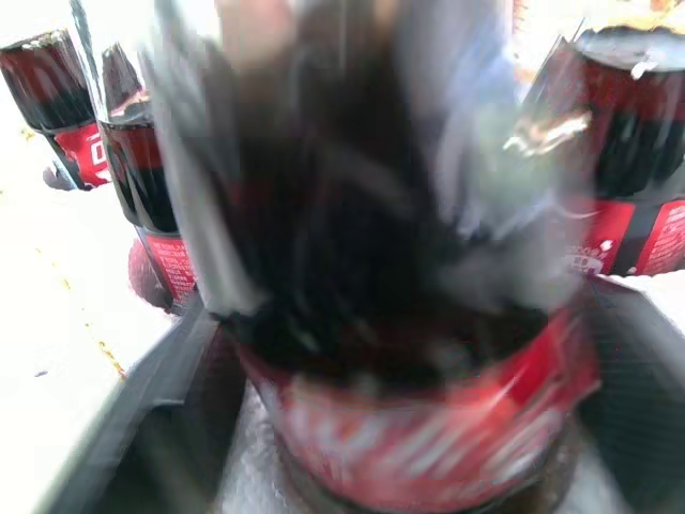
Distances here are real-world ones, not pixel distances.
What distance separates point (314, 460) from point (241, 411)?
17 mm

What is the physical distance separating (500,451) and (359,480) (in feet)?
0.068

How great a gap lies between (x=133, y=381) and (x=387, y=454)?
0.124 feet

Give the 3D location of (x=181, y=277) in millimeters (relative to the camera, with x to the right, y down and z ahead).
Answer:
(-41, 6, 112)

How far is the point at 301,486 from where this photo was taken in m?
0.071

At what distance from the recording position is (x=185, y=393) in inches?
2.43

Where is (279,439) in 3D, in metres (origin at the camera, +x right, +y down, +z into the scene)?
(-0.010, 0.031, 0.070)

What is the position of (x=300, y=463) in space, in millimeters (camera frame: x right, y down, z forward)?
(-6, 33, 68)

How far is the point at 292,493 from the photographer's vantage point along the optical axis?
0.073 meters

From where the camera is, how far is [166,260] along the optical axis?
109mm

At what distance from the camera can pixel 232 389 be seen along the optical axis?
0.233ft

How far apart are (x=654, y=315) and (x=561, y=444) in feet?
0.082

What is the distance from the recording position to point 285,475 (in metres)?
0.074

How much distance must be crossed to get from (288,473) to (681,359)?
0.206 feet

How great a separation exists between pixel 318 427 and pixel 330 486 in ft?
0.038

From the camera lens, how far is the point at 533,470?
0.064 metres

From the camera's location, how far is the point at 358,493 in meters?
0.063

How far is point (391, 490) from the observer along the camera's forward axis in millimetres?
61
